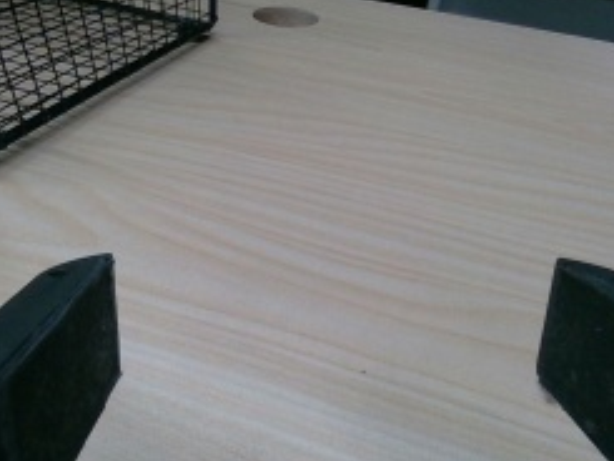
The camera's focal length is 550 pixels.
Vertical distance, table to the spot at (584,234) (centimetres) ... 0
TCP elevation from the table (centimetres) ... 5
